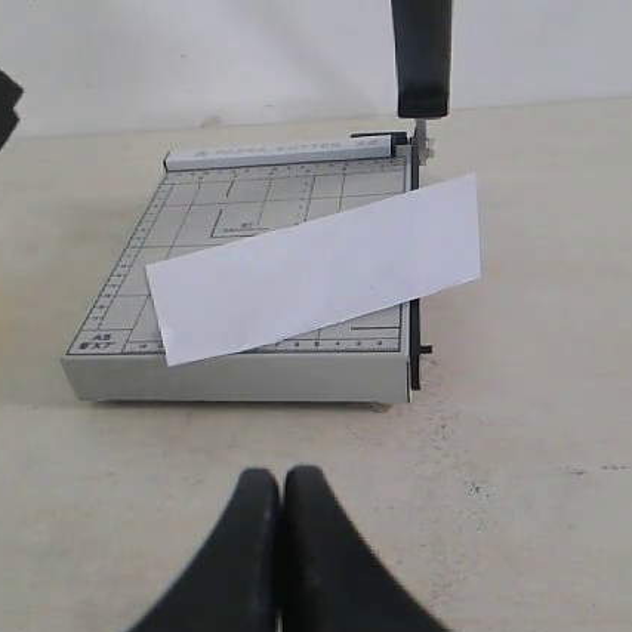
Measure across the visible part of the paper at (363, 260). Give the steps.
Physical span ≈ 18.1 cm
Endpoints: (156, 319), (478, 228)
Apparent span = √((478 − 156)² + (319 − 228)²) = 335 px
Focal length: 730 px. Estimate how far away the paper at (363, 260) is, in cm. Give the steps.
Depth = focal length × physical span ÷ apparent span = 730 × 18.1 ÷ 335 = 39.4 cm
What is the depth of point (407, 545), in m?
0.304
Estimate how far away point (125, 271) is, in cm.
43.2
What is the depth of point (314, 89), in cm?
64.3
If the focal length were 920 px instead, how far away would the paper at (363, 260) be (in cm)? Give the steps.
Depth = focal length × physical span ÷ apparent span = 920 × 18.1 ÷ 335 = 49.7 cm
